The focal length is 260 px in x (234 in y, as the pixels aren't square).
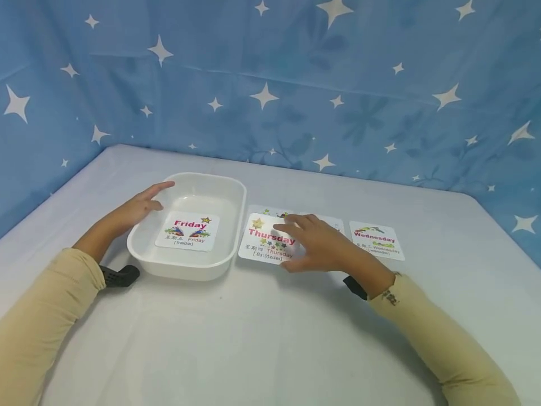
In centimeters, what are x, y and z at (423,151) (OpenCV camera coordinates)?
(37.7, -14.1, 67.8)

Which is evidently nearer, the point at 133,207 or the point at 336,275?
the point at 133,207

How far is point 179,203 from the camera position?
52.8 centimetres

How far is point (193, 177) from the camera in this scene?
55.7 cm

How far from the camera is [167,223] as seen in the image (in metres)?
0.50

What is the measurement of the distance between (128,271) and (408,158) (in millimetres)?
684

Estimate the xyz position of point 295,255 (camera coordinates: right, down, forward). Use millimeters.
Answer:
(42, 97, 447)

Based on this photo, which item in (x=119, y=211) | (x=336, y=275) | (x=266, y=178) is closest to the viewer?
(x=119, y=211)

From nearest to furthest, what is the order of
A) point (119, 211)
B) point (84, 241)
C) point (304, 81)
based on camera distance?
point (84, 241) → point (119, 211) → point (304, 81)

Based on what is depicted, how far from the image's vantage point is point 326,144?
2.227 feet

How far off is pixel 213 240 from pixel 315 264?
0.20 meters

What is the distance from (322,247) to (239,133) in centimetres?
41.3

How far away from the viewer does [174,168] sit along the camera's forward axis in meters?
0.65

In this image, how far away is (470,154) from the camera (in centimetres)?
68.3

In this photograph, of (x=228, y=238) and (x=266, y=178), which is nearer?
(x=228, y=238)

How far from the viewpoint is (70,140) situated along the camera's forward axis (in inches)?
20.98

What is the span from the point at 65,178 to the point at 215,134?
345 millimetres

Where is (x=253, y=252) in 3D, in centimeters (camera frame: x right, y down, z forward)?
(-2.9, 9.2, 43.9)

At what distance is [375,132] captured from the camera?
25.42 inches

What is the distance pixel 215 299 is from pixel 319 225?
0.667 feet

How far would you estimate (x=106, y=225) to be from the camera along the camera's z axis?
372 mm

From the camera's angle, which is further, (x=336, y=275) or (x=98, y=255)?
(x=336, y=275)

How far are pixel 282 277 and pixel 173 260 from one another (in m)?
0.18
